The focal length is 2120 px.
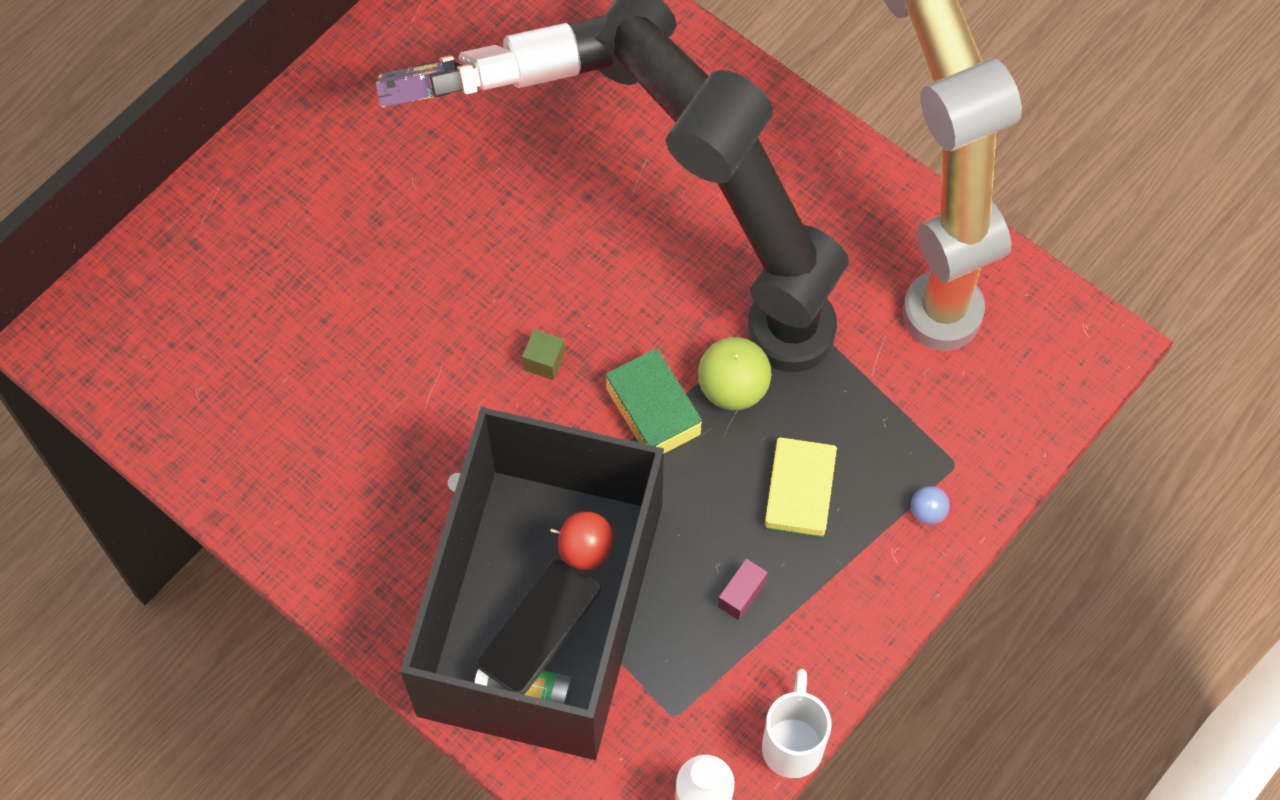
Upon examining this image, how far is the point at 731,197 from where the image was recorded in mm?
2202

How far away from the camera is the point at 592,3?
265.4 centimetres

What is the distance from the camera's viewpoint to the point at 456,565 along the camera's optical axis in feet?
7.467

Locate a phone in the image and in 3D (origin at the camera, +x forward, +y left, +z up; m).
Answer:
[539,626], at (2.254, 0.107, -0.241)

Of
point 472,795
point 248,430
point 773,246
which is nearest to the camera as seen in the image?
point 773,246

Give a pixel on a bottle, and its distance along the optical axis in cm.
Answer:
[704,780], 211.6 cm

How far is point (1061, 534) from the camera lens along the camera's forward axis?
334.7 cm

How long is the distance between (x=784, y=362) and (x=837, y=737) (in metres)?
0.434

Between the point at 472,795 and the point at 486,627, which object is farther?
the point at 472,795

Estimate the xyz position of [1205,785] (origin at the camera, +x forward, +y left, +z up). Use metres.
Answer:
(2.028, -0.542, -0.369)

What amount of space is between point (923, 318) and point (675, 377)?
29.6cm

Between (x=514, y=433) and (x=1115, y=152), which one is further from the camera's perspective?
(x=1115, y=152)

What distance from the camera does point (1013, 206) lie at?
3.585m

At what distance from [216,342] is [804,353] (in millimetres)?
683

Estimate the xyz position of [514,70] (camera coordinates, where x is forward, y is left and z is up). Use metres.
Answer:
(2.412, 0.143, 0.376)

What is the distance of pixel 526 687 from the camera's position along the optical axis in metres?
2.224

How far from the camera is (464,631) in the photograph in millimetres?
2319

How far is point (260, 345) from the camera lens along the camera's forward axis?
8.078ft

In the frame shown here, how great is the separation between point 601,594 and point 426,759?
3.173 feet
